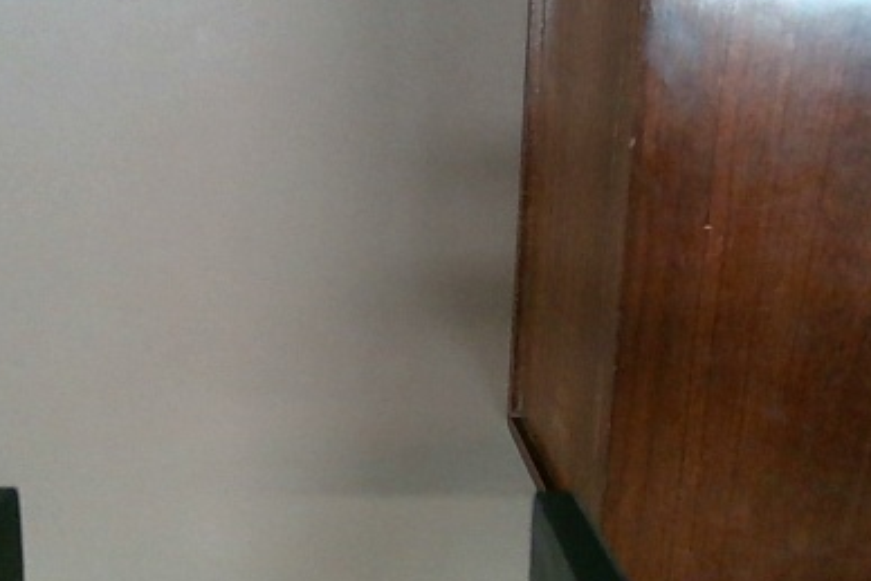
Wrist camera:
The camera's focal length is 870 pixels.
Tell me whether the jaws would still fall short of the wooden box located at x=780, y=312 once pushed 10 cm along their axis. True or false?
True.
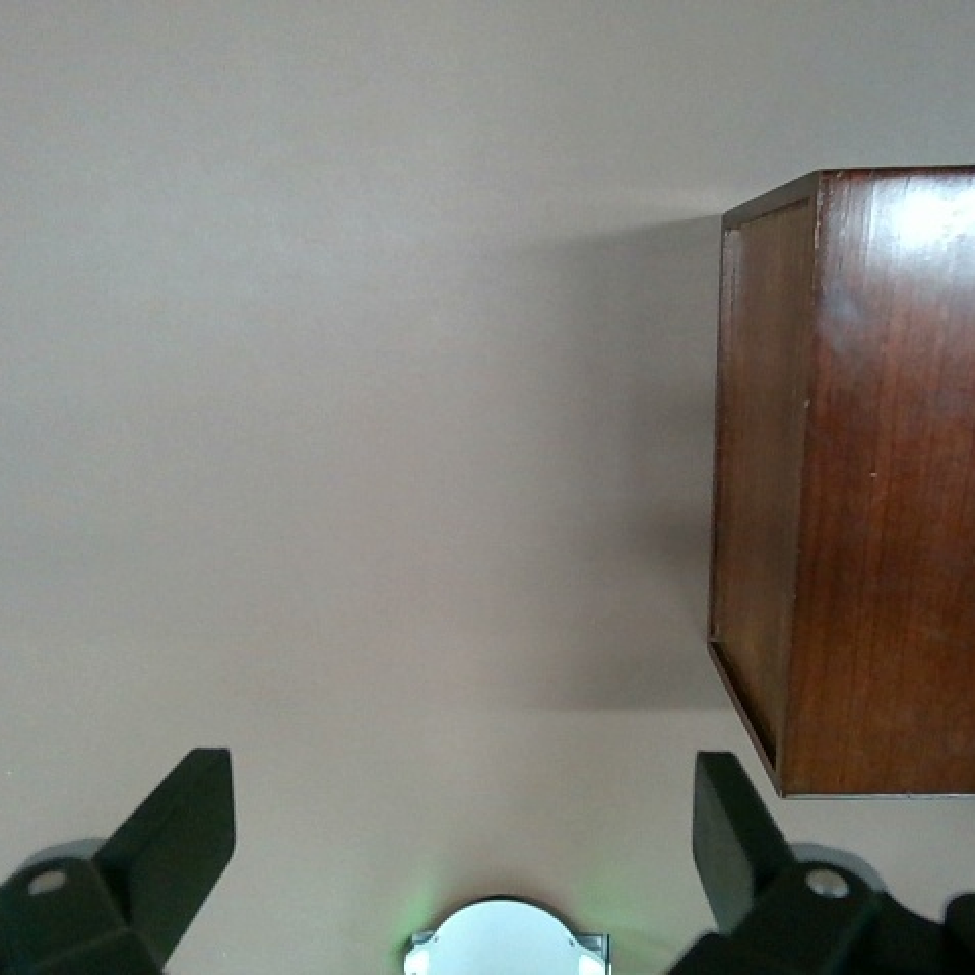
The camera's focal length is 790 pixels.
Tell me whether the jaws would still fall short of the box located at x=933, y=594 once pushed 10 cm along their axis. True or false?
True.
